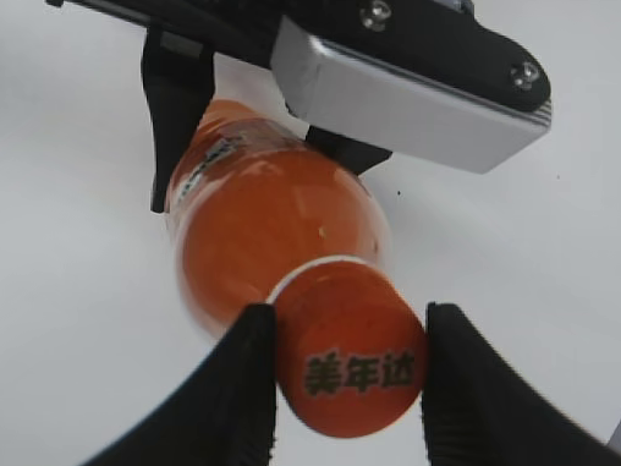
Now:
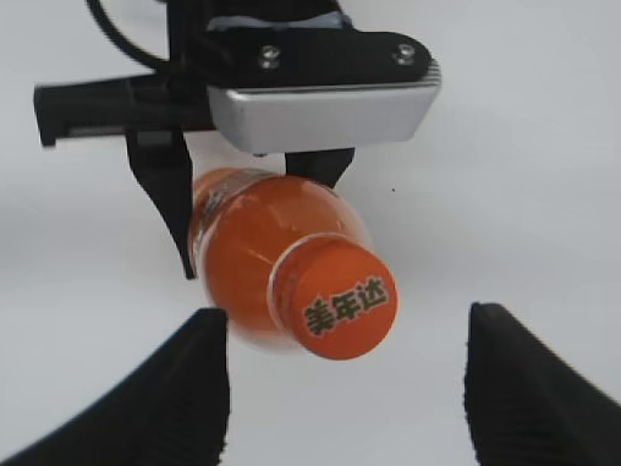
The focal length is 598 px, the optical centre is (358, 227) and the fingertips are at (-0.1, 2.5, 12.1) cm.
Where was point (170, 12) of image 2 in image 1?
out of view
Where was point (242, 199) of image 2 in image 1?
[263, 166]
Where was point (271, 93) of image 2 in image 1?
[361, 61]
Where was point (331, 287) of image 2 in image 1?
[355, 344]
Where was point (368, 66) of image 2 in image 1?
[480, 73]
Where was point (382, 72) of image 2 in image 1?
[492, 86]
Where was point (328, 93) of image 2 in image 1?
[424, 87]
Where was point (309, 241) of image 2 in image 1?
[345, 264]
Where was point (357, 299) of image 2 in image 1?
[380, 370]
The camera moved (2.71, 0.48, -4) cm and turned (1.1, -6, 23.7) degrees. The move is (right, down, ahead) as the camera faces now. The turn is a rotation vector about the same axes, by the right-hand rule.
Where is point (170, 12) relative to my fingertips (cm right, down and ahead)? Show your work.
In image 1: out of view, so can't triangulate
Depth ≈ 22.1 cm
Right of the camera ≈ -6.9 cm
Down from the camera ≈ -7.8 cm
Offset = (right, down, depth) − fingertips = (-6.9, -7.8, 22.1) − (-0.1, 2.5, 12.1) = (-6.8, -10.3, 10.0) cm
Between the fingers? no
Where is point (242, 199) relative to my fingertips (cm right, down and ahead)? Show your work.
In image 1: (263, 166)
Lens distortion: small
Corrected for the turn = (263, 166) rotated by (-1.1, 6, -23.7) degrees = (311, 208)
Shift in x = 311 − 242 = 69 px
Pixels from centre = 311 − 358 = -47 px
Depth = (focal length × move right − pixels from centre × move ahead) / shift = (598 × 2.71 − (-47) × (-4)) / 69 = (1620.58 − 188) / 69 = 1432.58 / 69 = 20.8 cm
Right of the camera = (x − centre x) × depth / focal length = (242 − 358) × 20.8 / 598 = -4.0 cm
Down from the camera = (y − centre y) × depth / focal length = (199 − 227) × 20.8 / 598 = -1.0 cm
Offset = (right, down, depth) − fingertips = (-4.0, -1.0, 20.8) − (-0.1, 2.5, 12.1) = (-3.9, -3.5, 8.7) cm
Between the fingers? no
